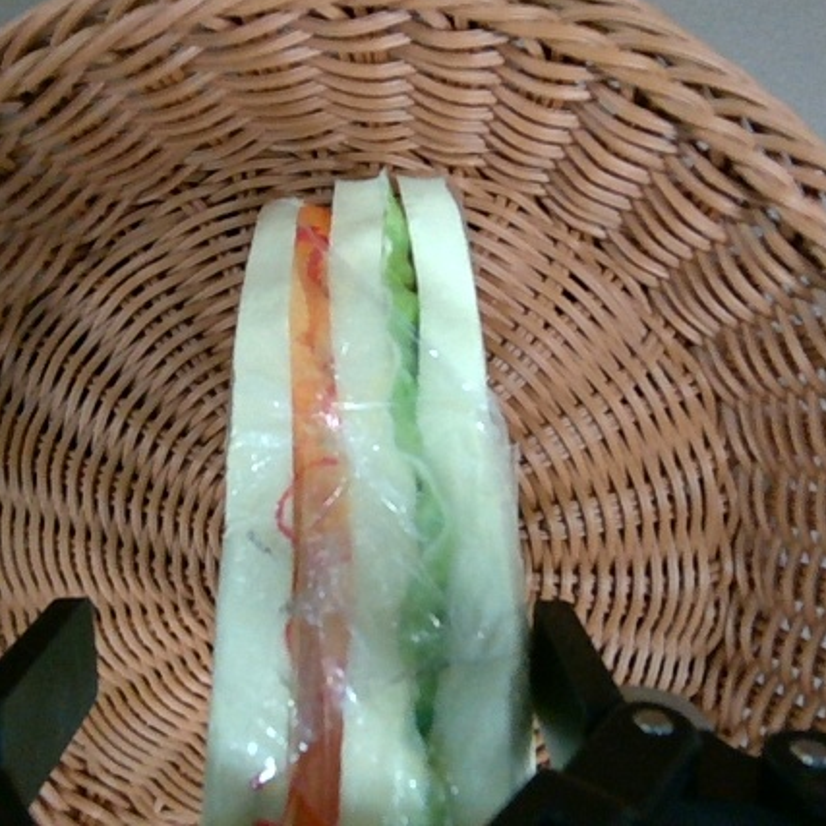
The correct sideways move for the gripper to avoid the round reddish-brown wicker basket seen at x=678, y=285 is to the left.
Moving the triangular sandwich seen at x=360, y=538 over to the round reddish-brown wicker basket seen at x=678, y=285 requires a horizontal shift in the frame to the right.
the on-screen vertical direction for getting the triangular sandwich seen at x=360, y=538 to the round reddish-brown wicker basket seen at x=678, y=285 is up
